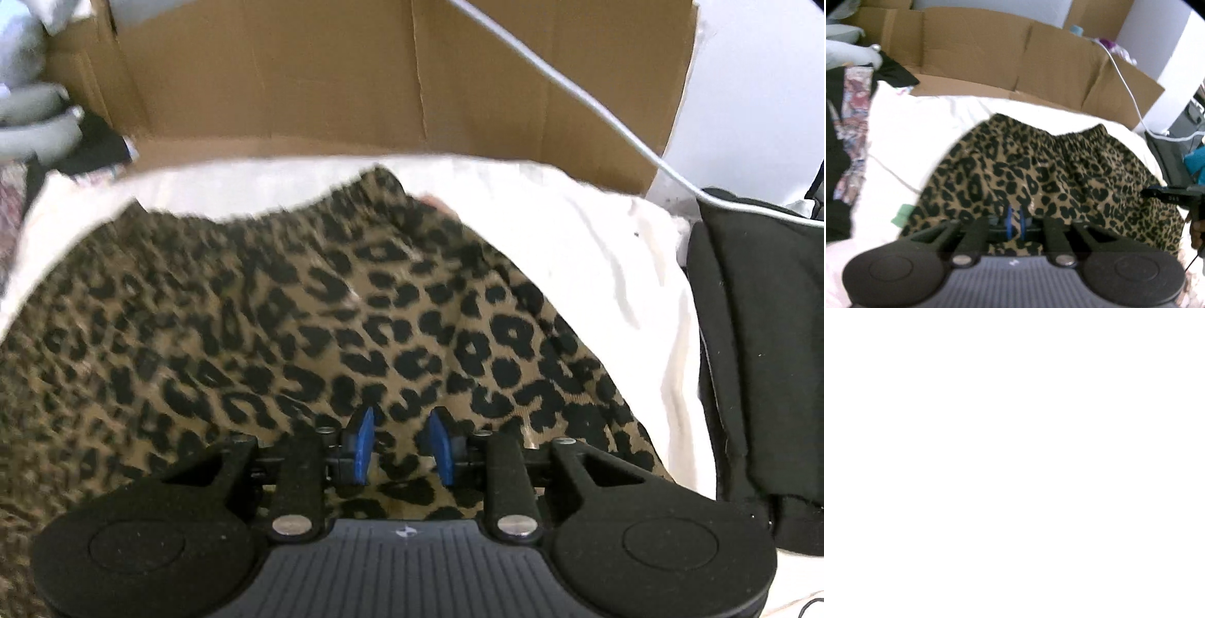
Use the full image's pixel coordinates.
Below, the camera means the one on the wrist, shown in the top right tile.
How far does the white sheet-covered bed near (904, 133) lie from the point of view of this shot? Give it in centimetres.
~25.2 cm
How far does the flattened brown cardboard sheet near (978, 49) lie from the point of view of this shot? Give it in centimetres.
~37.6 cm
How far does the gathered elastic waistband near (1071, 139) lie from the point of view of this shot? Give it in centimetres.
~32.2 cm
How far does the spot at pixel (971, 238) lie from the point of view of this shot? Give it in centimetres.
~7.1 cm
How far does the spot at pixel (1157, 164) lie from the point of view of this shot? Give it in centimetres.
~39.3 cm
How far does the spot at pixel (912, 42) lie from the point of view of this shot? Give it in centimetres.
~34.7 cm
